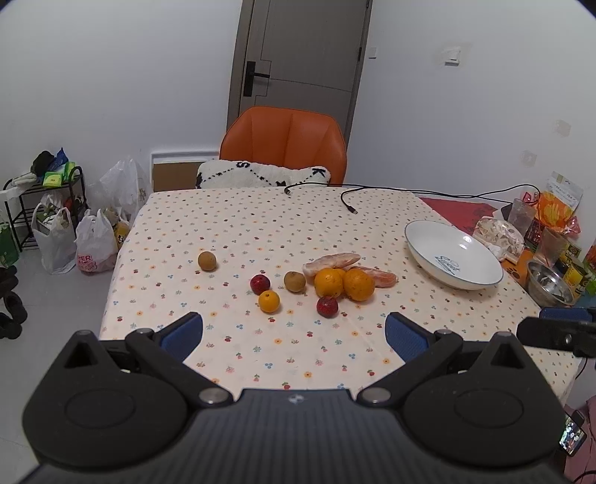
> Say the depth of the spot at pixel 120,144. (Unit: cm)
Looks like 140.9 centimeters.
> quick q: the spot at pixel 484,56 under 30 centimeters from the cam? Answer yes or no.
no
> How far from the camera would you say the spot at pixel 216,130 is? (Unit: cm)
160.4 centimeters.
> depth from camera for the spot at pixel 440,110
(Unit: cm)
Looks like 110.0 centimeters.
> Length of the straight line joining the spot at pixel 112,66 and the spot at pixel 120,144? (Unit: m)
0.528 meters or so.
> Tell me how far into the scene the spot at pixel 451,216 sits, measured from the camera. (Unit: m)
0.694 meters, roughly.
